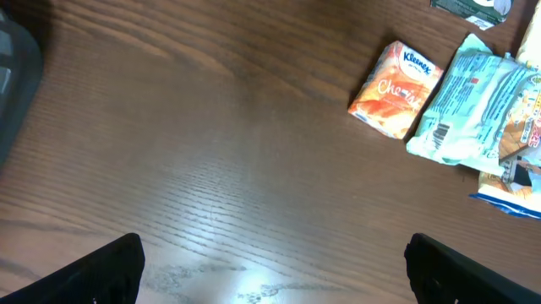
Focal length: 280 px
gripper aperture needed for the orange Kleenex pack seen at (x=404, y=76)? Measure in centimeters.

Just about 5.3 cm.

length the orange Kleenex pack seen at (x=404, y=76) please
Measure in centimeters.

Approximately 7.5 cm.

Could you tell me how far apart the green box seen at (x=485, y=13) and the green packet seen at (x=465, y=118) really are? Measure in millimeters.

Best guess: 100 mm.

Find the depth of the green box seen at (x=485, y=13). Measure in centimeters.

It's 24.8 cm away.

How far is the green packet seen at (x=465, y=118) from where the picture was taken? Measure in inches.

Depth: 9.5 in.

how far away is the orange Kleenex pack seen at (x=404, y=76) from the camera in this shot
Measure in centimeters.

I'd estimate 24.0 cm.

